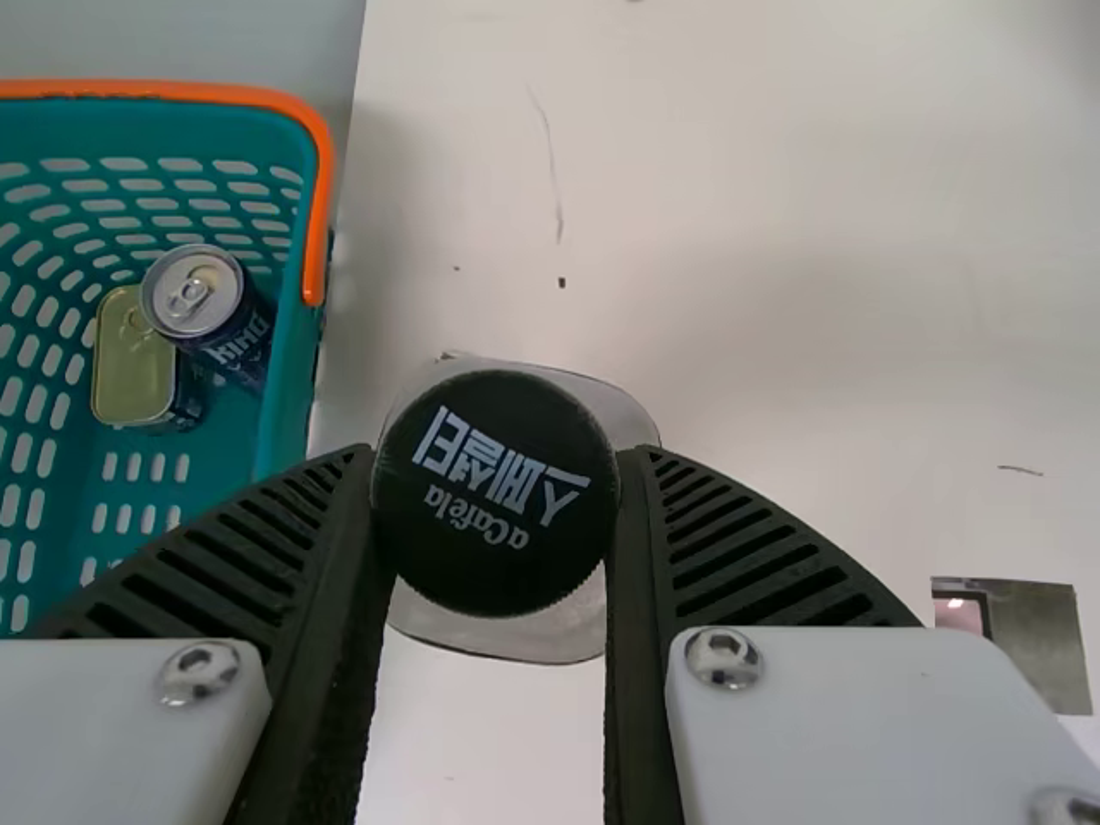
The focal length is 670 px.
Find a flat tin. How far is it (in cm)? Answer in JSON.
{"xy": [131, 368], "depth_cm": 45.0}
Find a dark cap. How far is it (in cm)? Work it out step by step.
Position in the image: (495, 499)
Endpoints: (495, 370), (495, 616)
Span in pixels = 616 - 370 = 246 px
Real span: about 3.9 cm
Depth = focal length * real span / span in pixels = 670 * 3.9 / 246 = 10.6 cm
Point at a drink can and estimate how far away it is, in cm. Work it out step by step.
Position in the image: (243, 341)
Endpoints: (191, 351), (243, 270)
Span in pixels = sqrt((243 - 191)^2 + (351 - 270)^2) = 96 px
Real span: about 5.1 cm
Depth = focal length * real span / span in pixels = 670 * 5.1 / 96 = 35.6 cm
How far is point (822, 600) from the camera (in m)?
0.083
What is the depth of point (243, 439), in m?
0.488
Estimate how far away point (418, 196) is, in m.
0.386
